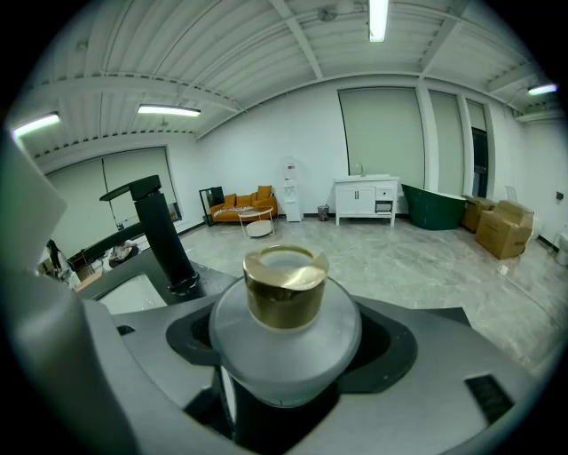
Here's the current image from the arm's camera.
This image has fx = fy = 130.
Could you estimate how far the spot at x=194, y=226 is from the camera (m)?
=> 3.750 m
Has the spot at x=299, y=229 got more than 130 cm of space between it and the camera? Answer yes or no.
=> Yes
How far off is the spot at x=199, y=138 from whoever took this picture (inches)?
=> 127.9 in
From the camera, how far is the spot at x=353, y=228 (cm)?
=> 206.9 cm
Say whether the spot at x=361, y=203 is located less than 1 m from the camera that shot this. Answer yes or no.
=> No
